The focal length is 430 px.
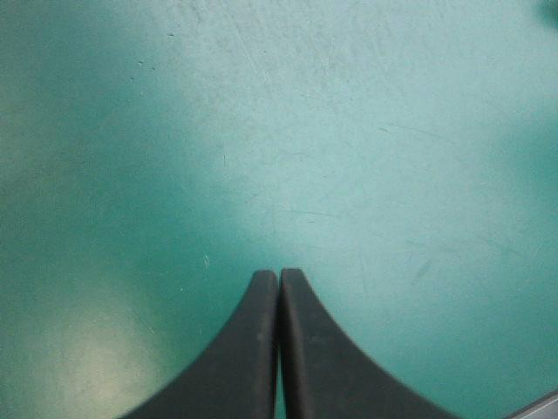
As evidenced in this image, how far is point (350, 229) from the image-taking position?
0.294 metres

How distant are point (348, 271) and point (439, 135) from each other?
11.6cm

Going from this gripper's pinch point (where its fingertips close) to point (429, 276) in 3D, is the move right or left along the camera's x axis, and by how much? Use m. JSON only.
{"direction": "right", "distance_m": 0.101}

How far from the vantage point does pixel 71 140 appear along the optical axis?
29.7cm

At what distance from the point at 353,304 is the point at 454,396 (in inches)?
3.34

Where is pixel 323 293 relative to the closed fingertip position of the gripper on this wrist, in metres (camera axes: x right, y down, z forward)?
(0.030, 0.039, 0.166)

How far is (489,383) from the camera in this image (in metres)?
0.280

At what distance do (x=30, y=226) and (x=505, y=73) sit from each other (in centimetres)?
34.5

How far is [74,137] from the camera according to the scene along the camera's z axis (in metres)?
0.297

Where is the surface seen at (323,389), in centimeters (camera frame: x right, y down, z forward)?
(0.7, 3.0, 6.5)

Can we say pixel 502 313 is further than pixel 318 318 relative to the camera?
Yes

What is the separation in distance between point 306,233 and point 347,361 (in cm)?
21.9

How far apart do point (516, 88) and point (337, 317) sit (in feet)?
0.677

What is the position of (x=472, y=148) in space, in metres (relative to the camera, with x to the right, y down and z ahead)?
(0.138, -0.027, 0.305)

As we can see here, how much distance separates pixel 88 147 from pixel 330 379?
272 mm

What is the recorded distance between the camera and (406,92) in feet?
1.017

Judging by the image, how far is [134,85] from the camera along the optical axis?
304mm

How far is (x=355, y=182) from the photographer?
0.980ft

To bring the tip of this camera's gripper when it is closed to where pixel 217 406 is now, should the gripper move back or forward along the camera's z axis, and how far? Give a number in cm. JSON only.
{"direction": "back", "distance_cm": 6.0}

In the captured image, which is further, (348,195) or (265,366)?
(348,195)

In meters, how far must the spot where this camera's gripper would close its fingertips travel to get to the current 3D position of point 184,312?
0.180

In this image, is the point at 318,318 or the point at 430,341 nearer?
the point at 318,318

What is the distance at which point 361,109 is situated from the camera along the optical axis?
30.7cm

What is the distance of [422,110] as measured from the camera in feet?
1.011

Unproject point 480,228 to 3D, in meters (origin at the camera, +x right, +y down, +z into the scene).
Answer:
(0.140, 0.028, 0.296)
